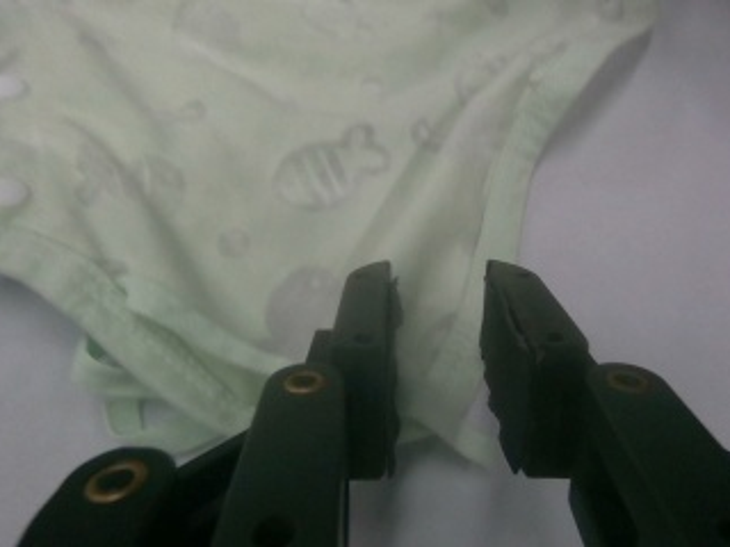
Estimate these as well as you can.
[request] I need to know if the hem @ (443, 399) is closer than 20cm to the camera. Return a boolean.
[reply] True
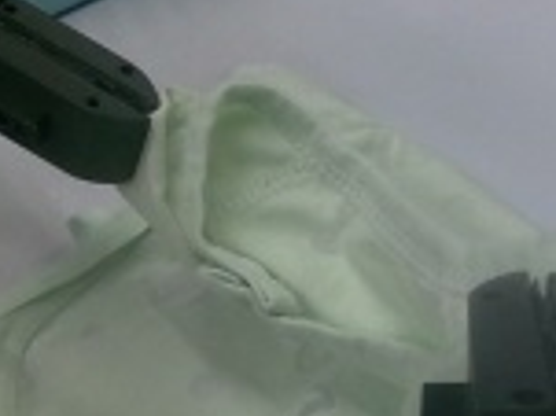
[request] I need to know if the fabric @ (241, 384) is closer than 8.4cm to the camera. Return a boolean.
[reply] False
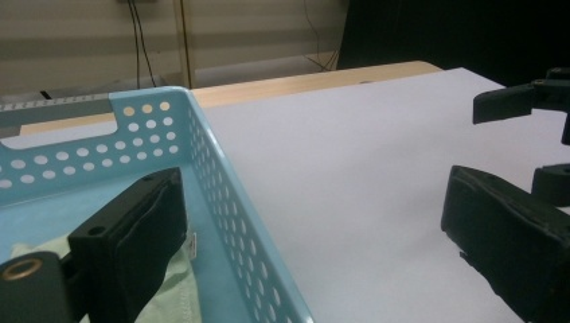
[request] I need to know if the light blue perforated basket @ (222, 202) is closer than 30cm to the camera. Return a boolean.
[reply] True
